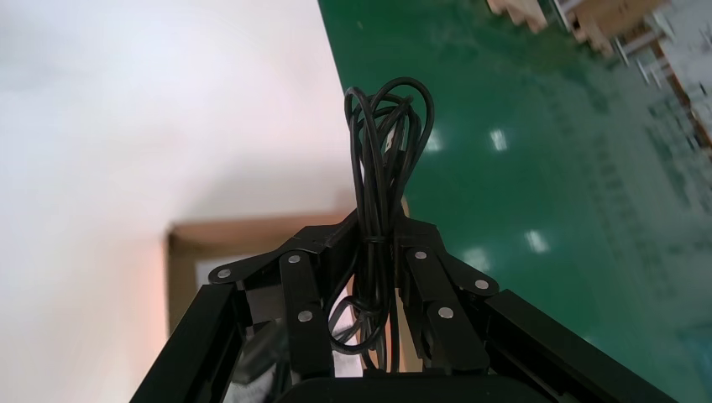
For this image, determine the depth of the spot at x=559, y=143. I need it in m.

about 2.164 m

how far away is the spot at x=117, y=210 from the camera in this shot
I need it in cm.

about 28.7 cm

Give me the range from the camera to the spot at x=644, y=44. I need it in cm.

about 290.2 cm

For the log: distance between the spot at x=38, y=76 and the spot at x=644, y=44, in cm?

about 383.9 cm

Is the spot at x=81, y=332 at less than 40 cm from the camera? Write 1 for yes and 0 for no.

1

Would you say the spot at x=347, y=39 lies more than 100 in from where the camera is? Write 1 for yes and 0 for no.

0

